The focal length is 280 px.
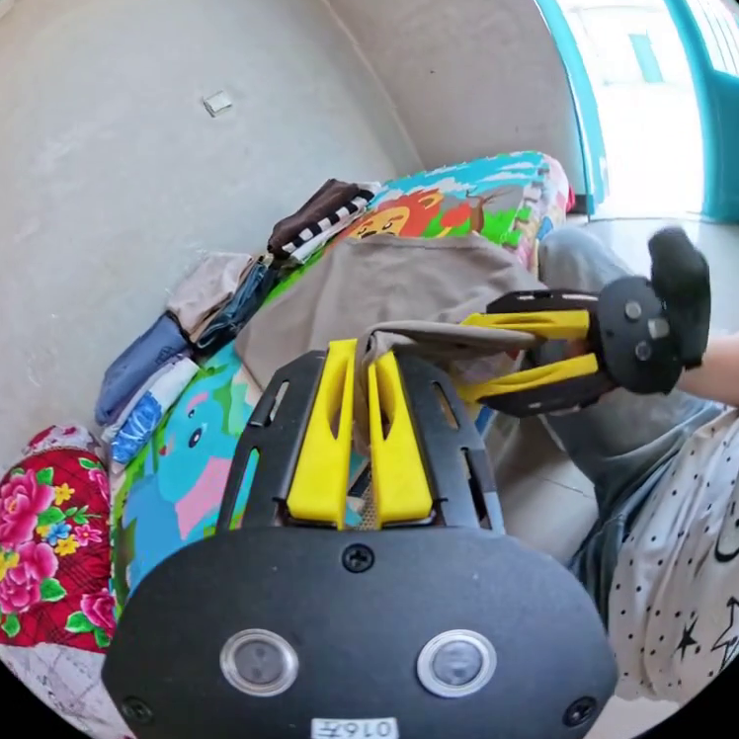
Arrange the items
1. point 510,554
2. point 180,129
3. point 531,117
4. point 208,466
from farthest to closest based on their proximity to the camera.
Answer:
point 531,117
point 180,129
point 208,466
point 510,554

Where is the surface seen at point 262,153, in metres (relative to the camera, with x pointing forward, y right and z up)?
(0.996, -0.507, 0.995)

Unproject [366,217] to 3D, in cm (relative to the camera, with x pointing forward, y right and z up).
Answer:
(83.0, -1.1, 49.6)

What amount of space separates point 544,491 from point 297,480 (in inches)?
35.73

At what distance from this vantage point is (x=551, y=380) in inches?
5.40

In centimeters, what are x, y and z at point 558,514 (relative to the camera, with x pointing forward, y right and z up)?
(64.4, 54.4, -43.3)

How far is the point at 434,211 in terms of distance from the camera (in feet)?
1.940

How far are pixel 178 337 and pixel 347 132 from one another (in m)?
1.443

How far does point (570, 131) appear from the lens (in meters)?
0.895

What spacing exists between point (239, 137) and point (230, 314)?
2.975 ft

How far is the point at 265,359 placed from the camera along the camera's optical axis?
0.574 meters

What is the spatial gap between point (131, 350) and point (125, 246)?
405mm

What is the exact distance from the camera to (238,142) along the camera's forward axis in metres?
0.903

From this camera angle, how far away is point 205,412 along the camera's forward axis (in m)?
0.588

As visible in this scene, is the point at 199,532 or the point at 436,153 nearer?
the point at 199,532

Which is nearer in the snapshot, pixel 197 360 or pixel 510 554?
pixel 510 554

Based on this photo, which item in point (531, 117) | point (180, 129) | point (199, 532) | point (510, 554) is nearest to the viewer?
point (510, 554)

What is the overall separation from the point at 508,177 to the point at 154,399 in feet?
3.697

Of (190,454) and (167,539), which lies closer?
(167,539)

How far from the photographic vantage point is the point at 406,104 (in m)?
1.249

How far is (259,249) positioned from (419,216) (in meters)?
0.842

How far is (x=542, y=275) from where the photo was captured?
1.232ft

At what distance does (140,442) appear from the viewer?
641 mm
